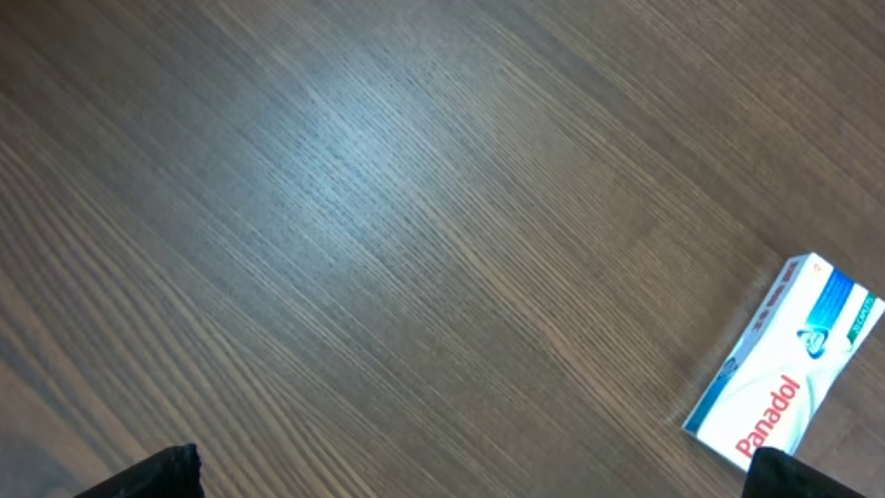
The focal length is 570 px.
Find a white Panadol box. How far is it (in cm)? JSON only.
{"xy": [819, 311], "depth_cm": 30.0}
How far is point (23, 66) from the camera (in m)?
0.320
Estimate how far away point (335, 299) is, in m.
0.315
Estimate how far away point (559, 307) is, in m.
0.321
